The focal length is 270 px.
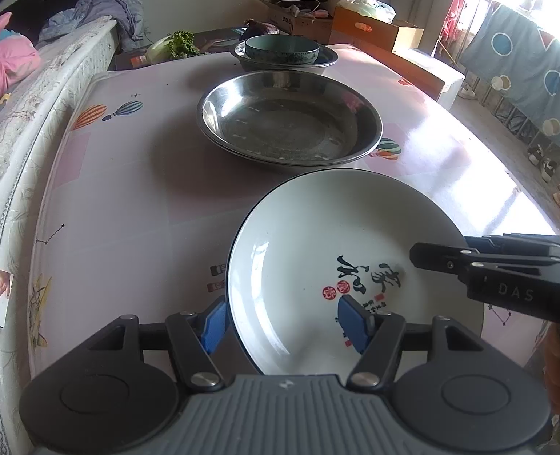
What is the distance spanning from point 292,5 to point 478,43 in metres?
1.590

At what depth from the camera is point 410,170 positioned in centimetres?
27.9

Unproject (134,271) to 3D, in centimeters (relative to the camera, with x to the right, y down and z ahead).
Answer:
(-11.1, 3.2, 18.4)

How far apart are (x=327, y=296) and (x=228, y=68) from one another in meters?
0.404

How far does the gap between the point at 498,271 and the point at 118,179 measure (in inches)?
12.23

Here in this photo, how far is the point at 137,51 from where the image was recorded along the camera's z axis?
0.608 meters

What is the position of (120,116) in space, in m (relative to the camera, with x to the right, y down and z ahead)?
(-0.219, -0.155, 0.305)

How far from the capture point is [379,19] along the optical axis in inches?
30.75

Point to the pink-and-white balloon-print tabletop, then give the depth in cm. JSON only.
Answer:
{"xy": [137, 207], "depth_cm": 21.9}

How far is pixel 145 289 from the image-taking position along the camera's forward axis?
17.7 cm

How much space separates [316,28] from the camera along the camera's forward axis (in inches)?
51.48

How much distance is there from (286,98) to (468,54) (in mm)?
2412

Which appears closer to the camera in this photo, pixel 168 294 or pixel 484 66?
pixel 168 294

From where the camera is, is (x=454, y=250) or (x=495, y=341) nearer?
(x=454, y=250)

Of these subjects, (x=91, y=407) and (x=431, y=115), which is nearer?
(x=91, y=407)

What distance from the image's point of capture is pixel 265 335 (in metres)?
0.145

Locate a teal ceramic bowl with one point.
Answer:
(283,48)

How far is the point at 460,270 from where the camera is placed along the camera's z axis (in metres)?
0.141

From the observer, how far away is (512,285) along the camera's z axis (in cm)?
9.0

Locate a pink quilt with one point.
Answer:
[10,62]
